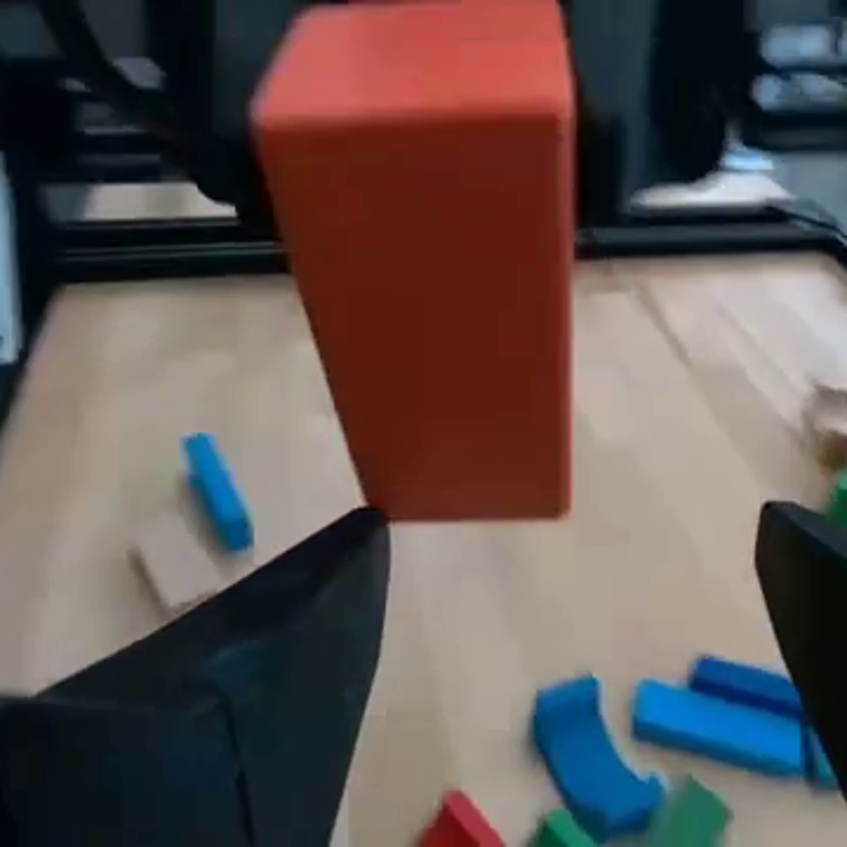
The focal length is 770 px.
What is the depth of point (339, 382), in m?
0.091
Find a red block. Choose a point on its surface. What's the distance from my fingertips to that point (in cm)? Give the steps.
Where the fingertips would meet: at (569, 548), depth ≈ 10.9 cm
Red block: at (422, 248), depth ≈ 7.8 cm
Forward = object depth - fingertip depth = 7.8 - 10.9 = -3.1 cm
Right of the fingertips ≈ -1.8 cm
Down from the fingertips ≈ -3.6 cm
Total distance = sqrt(forward^2 + right^2 + down^2) = sqrt((-3.1)^2 + (-1.8)^2 + (-3.6)^2) = 5.1 cm
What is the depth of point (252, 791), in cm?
6.3
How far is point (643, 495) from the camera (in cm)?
48.5
